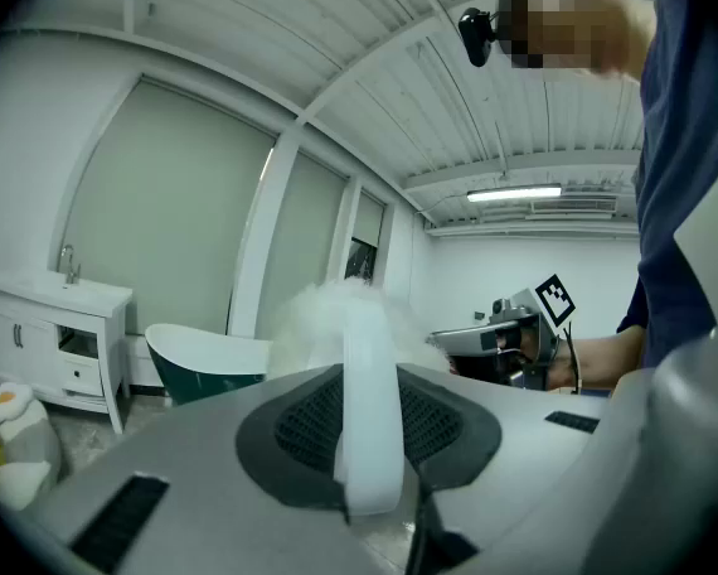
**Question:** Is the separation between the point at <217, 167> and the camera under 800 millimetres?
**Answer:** no

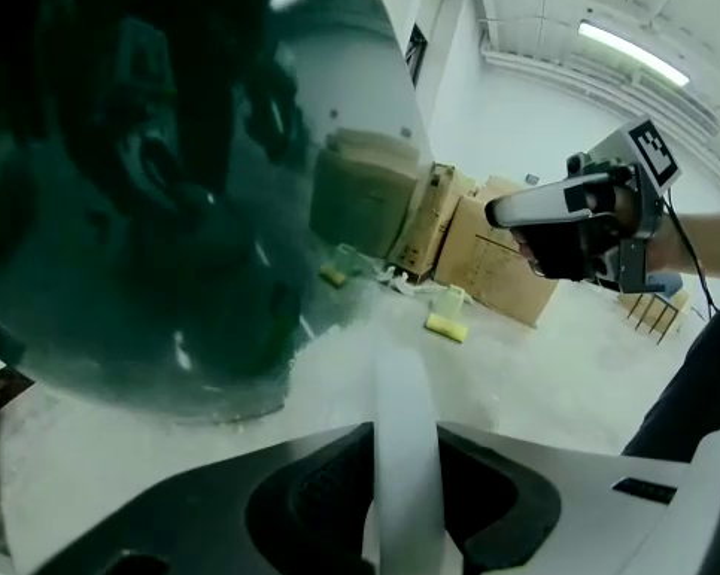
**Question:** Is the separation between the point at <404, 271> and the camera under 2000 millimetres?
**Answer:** yes

